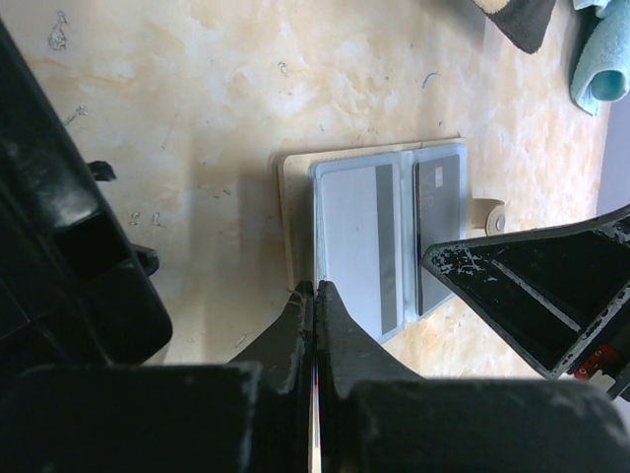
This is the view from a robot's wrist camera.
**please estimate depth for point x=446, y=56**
roughly 251 millimetres

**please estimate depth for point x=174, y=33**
roughly 136 millimetres

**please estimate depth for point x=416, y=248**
roughly 231 millimetres

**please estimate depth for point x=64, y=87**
roughly 116 millimetres

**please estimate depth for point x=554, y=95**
roughly 387 millimetres

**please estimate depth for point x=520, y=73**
roughly 328 millimetres

